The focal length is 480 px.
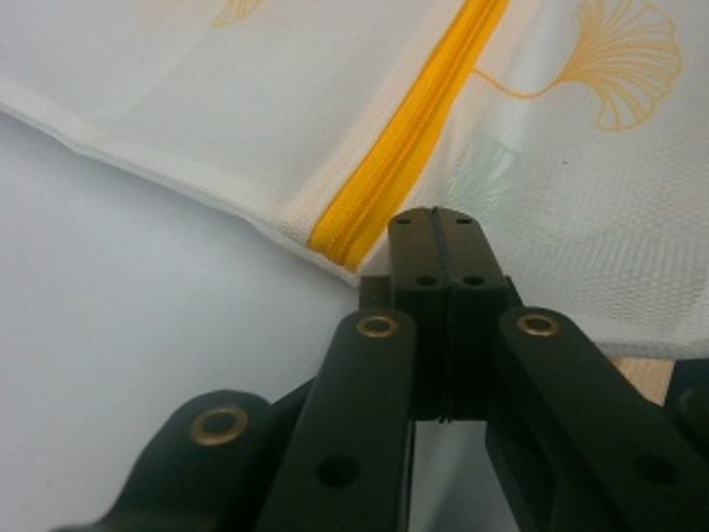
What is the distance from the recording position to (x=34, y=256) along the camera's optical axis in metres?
0.128

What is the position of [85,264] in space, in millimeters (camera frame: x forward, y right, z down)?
(125, -66, 0)

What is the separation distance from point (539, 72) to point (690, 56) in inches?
1.57

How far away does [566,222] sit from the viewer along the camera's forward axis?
0.375 ft

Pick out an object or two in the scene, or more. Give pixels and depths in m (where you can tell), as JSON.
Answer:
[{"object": "mesh laundry bag", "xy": [639, 200]}, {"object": "wooden table", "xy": [639, 375]}, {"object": "orange zipper", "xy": [406, 138], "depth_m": 0.125}, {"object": "white sheet", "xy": [96, 333], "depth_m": 0.115}]

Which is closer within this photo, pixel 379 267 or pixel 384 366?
pixel 384 366

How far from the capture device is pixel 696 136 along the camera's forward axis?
0.354ft

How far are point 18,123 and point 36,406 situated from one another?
9.0cm

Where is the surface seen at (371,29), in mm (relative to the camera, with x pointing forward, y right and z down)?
(145, 5, -71)

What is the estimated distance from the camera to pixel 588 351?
6.5 centimetres

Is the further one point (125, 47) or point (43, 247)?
point (125, 47)

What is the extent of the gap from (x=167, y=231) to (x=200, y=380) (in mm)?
42

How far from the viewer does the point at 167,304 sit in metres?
0.117

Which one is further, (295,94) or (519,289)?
(295,94)

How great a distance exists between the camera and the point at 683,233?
0.096 metres

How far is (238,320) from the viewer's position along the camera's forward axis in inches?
4.45

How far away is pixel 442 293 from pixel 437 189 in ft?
0.162

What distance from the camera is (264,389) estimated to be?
4.11 inches
